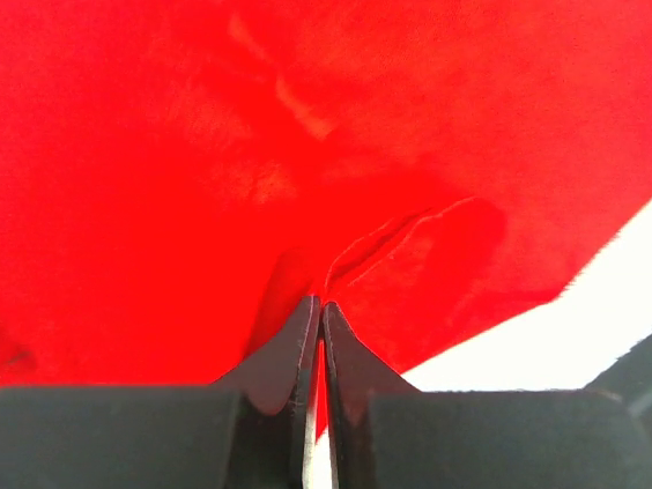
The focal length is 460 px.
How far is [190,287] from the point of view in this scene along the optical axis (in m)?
0.201

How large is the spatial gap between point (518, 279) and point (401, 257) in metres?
0.081

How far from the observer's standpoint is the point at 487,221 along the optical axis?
24.9cm

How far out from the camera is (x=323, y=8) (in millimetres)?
194

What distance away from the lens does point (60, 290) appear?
0.184m

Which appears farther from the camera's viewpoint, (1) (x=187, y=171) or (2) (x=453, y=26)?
(2) (x=453, y=26)

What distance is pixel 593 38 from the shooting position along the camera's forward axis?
0.796 ft

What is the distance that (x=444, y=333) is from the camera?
0.258 metres

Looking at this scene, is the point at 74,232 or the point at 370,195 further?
the point at 370,195

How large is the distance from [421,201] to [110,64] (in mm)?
150

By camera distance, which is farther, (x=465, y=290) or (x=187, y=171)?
(x=465, y=290)

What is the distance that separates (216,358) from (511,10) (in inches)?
8.71

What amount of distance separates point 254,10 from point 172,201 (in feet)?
0.275

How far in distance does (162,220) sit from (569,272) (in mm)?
239

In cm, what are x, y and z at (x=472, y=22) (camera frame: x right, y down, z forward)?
(7.0, -10.6, 21.8)

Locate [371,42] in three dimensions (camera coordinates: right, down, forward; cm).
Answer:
(2.0, -9.0, 20.3)

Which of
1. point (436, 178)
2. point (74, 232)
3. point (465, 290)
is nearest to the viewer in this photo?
point (74, 232)

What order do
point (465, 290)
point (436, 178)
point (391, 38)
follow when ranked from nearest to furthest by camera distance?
point (391, 38) < point (436, 178) < point (465, 290)

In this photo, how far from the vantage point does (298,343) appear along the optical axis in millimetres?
101

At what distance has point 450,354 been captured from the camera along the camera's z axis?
267 mm

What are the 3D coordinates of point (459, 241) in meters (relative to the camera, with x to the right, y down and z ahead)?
(0.072, -0.002, 0.245)

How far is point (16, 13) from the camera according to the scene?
157 mm

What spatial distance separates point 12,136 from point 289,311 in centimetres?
13.4
